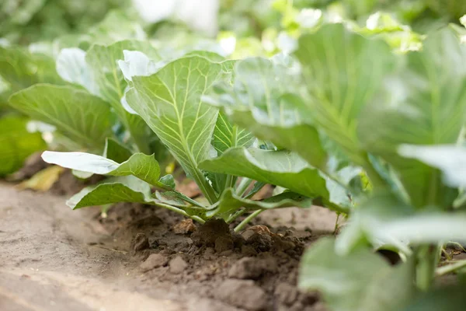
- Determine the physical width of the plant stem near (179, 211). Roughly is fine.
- 7 mm.
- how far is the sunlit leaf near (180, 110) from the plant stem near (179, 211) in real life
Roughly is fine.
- 163 mm.
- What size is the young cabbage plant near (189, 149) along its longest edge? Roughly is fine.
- 404 mm.
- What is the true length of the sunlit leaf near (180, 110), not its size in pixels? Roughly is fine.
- 191 mm.
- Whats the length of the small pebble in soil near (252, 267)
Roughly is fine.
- 58 mm.
